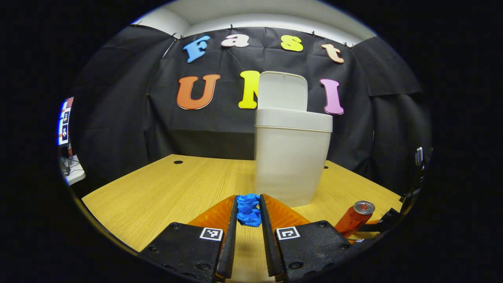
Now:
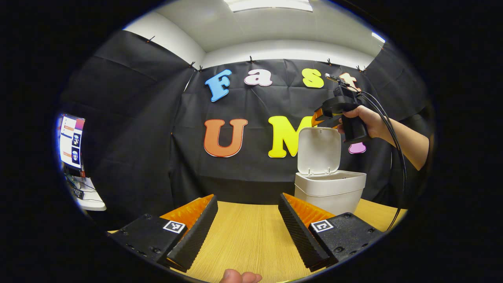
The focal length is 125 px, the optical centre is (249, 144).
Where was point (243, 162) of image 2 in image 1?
[213, 114]
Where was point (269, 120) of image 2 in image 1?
[241, 74]
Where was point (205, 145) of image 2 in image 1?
[178, 100]
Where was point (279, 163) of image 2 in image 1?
[249, 114]
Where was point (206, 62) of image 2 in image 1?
[188, 32]
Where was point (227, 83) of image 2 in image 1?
[204, 46]
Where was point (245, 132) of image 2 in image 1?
[217, 85]
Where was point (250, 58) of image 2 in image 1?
[231, 26]
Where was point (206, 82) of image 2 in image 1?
[185, 47]
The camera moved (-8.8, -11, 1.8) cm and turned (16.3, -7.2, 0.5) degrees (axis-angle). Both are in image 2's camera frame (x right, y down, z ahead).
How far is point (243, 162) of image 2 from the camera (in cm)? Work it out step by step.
In image 1: (213, 114)
Lens distortion: too large to triangulate
Depth by eye ~ 71.2 cm
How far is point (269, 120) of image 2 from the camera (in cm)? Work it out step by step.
In image 1: (241, 74)
Lens distortion: too large to triangulate
Depth by eye ~ 77.1 cm
